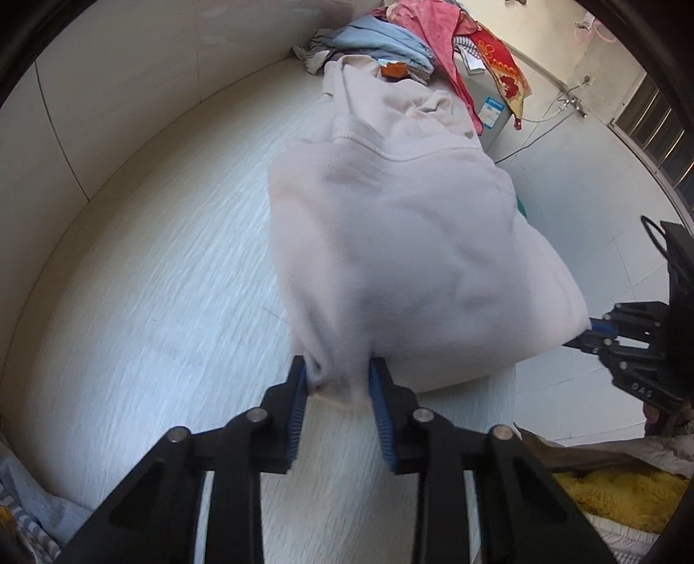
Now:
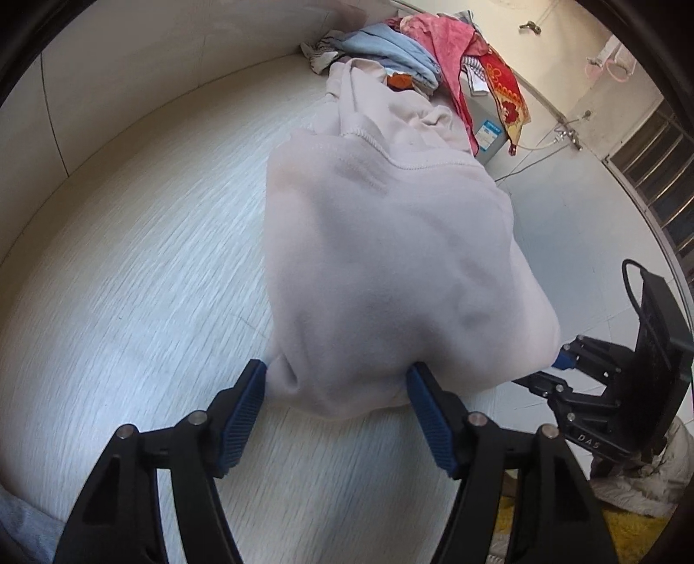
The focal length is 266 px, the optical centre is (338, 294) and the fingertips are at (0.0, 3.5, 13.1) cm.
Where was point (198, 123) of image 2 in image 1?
[205, 138]
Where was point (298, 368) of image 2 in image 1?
[320, 360]
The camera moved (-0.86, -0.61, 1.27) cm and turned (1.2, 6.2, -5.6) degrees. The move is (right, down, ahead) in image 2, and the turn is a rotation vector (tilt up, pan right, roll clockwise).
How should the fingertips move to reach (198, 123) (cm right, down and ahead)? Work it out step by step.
Same point in image 1: (205, 138)
Lens distortion: too large to triangulate
Depth ~ 20.0 cm
Right of the camera ~ -14.1 cm
Down from the camera ~ -17.2 cm
Offset = (right, down, depth) - fingertips = (-14.1, -17.2, 20.0) - (0.0, 3.5, 13.1) = (-14.1, -20.7, 6.9) cm
Between the fingers? no
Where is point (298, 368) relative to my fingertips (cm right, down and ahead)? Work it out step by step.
Same point in image 1: (320, 360)
Lens distortion: too large to triangulate
Depth ~ 11.2 cm
Right of the camera = (x - centre x) * depth / focal length = (298 - 338) * 11.2 / 266 = -1.7 cm
Down from the camera = (y - centre y) * depth / focal length = (368 - 294) * 11.2 / 266 = 3.1 cm
Offset = (right, down, depth) - fingertips = (-1.7, 3.1, 11.2) - (0.0, 3.5, 13.1) = (-1.7, -0.4, -1.9) cm
Between the fingers? yes
